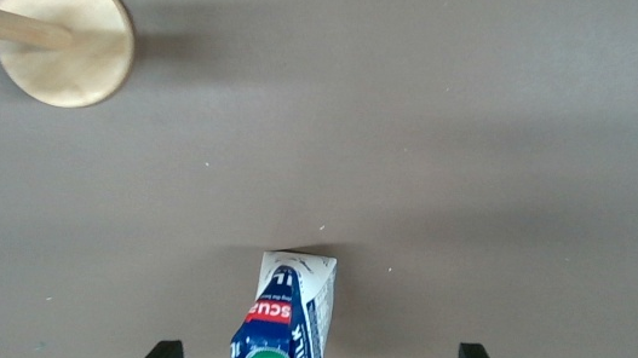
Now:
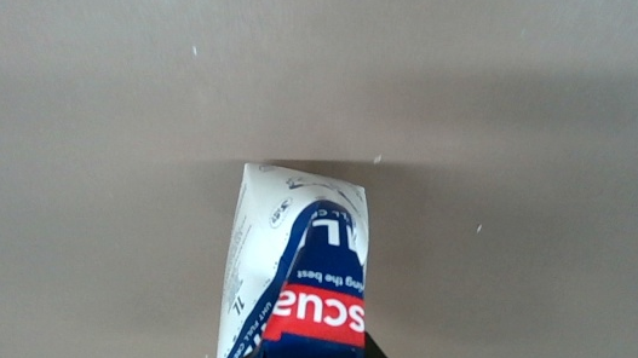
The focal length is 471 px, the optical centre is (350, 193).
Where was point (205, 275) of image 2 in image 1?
[213, 305]
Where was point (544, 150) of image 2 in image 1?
[426, 215]
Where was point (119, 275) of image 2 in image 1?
[155, 307]
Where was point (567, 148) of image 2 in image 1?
[441, 213]
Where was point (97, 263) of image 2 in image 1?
[140, 300]
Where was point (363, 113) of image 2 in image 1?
[312, 196]
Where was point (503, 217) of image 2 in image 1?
[405, 258]
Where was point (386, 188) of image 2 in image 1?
[329, 242]
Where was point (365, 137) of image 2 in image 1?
[314, 211]
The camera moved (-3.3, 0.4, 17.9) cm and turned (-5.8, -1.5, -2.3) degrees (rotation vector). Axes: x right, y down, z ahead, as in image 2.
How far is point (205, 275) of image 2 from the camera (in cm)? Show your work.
In image 1: (213, 305)
Lens distortion: small
With the camera's turn undone = (213, 305) rotated by (5.8, 1.5, 2.3) degrees = (225, 250)
Disparity in y = 250 - 275 = -25 px
Pixels from centre = 250 - 193 = 57 px
Depth = (focal length * move down - pixels from centre * move ahead) / disparity = (471 * 0.4 - 57 * 17.9) / (-25) = (188.4 - 1020.3) / (-25) = -831.9 / (-25) = 33.3 cm
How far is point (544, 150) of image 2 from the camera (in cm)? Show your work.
In image 1: (426, 215)
Lens distortion: small
With the camera's turn undone = (426, 215) rotated by (5.8, 1.5, 2.3) degrees = (439, 171)
Disparity in x = 439 - 544 = -105 px
Pixels from centre = 439 - 350 = 89 px
Depth = (focal length * move right - pixels from centre * move ahead) / disparity = (471 * (-3.3) - 89 * 17.9) / (-105) = (-1554.3 - 1593.1) / (-105) = -3147.4 / (-105) = 30.0 cm
